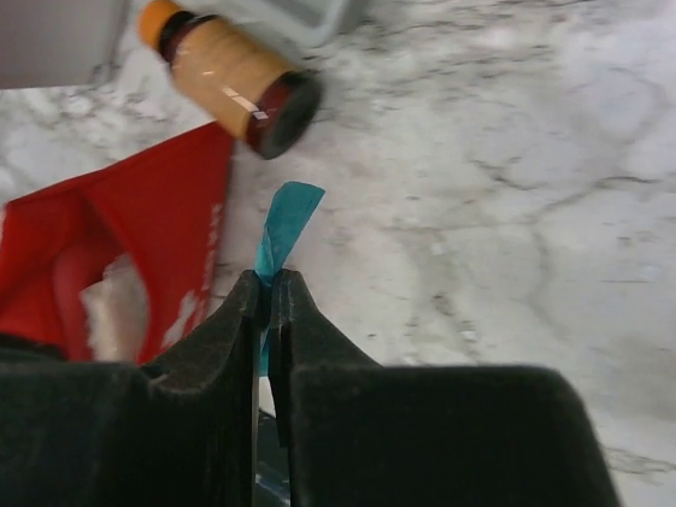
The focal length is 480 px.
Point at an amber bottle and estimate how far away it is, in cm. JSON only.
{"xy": [259, 96], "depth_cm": 20.7}
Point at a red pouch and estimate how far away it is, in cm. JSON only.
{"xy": [152, 206], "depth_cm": 21.2}
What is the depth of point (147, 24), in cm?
24.0
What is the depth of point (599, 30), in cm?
17.0
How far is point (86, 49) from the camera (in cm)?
29.0
